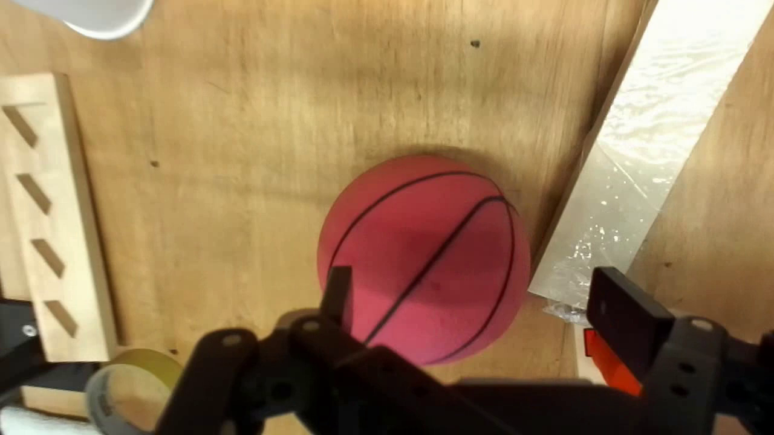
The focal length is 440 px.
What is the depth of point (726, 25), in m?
0.233
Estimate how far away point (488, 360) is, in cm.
32.8
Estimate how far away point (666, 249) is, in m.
0.295
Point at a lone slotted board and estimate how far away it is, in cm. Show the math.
Position in the image: (63, 199)
Endpoints: (13, 75), (69, 362)
Span in pixels = √((69 - 13)² + (362 - 75)²) = 292 px
Physical span ≈ 21.7 cm
Distance = focal length · physical span / span in pixels = 440 · 21.7 / 292 = 32.7 cm
